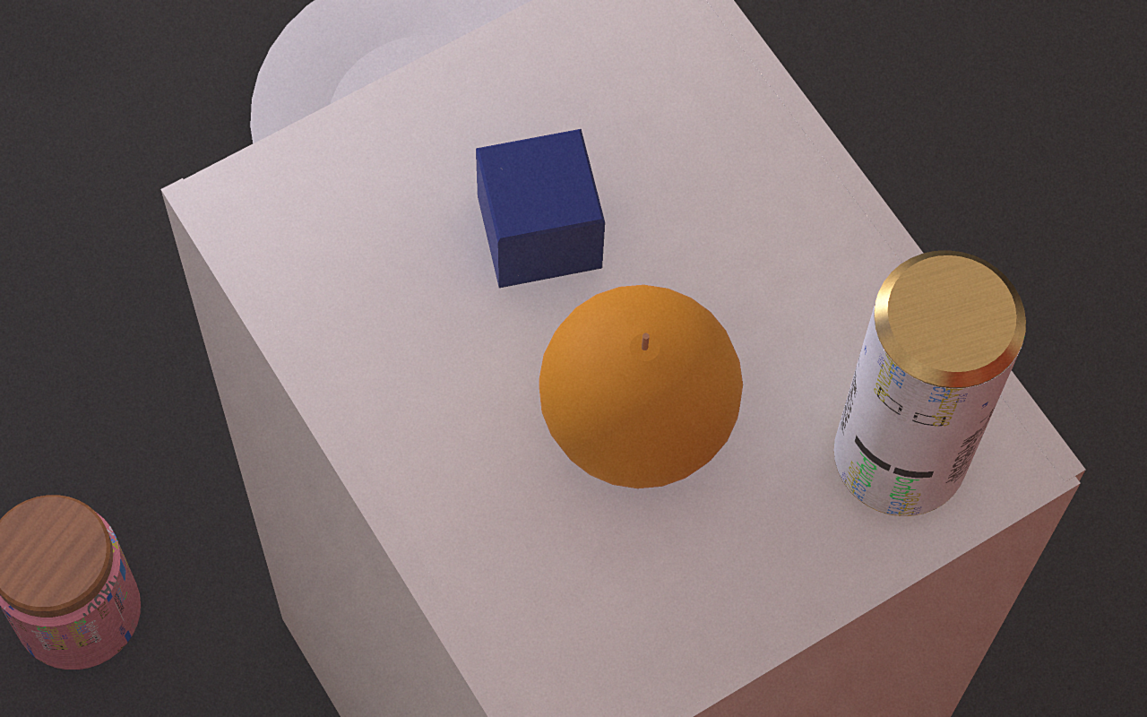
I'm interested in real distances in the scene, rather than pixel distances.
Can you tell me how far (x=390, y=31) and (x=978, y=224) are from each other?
42.3 centimetres

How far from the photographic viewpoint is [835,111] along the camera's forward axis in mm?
1701

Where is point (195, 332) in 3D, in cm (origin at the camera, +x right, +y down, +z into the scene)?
(-24.7, -1.7, 162.4)

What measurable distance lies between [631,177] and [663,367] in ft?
0.455

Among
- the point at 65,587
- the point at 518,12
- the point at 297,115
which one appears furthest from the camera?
the point at 297,115

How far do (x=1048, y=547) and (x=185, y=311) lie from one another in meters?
0.578

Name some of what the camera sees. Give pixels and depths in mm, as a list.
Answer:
- can (927, 381): 858 mm
- block (540, 208): 981 mm

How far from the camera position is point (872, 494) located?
961 mm

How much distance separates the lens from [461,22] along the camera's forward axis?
5.629ft

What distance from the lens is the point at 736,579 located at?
3.165 ft

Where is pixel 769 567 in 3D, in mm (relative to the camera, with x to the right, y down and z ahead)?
(76, 81, 967)

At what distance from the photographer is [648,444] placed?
3.037 ft

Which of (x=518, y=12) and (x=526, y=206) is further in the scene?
(x=518, y=12)

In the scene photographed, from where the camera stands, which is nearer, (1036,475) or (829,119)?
(1036,475)

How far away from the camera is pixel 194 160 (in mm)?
1676

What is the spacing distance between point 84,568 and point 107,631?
6.5cm

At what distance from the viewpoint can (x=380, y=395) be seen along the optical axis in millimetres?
994

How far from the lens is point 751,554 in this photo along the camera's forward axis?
96.9cm
